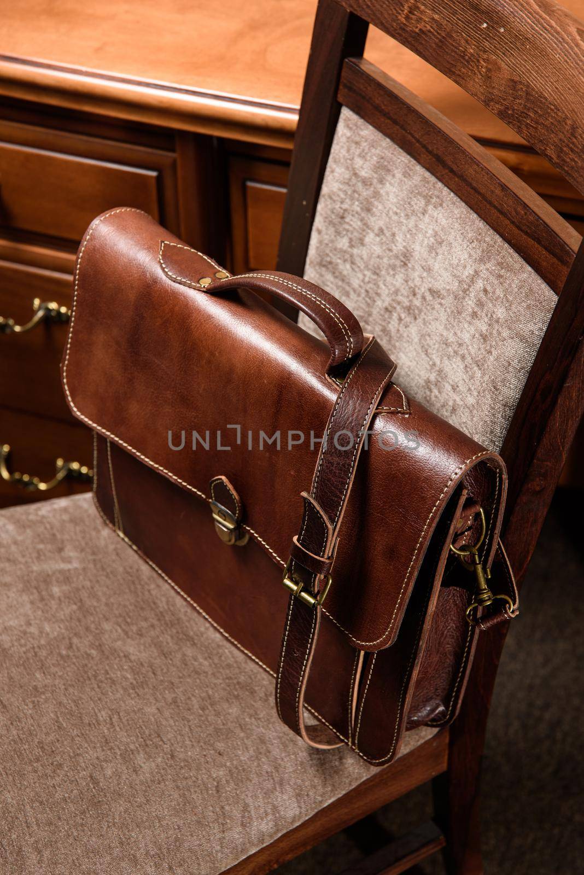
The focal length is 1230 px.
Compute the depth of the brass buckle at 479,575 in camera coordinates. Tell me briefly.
0.703 meters from the camera.

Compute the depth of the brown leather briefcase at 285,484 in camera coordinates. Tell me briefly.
0.740 meters from the camera.

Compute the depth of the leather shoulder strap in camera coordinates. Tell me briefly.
0.693 meters from the camera.

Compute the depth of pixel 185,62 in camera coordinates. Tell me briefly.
0.978 meters from the camera.

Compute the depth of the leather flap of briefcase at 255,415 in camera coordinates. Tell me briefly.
0.746 meters from the camera.

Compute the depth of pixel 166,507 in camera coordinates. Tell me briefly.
0.858 meters from the camera.

